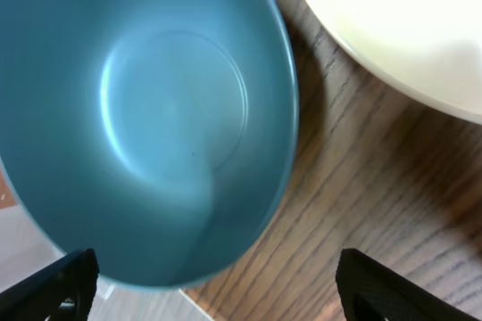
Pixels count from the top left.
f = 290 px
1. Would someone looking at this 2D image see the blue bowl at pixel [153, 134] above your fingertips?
yes
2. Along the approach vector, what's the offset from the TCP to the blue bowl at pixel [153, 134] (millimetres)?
around 111 millimetres
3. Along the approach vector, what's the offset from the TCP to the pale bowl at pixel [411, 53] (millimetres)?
around 61 millimetres
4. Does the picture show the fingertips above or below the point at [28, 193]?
below
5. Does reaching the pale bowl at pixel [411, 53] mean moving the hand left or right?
right
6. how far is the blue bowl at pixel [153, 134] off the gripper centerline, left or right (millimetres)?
40 millimetres left
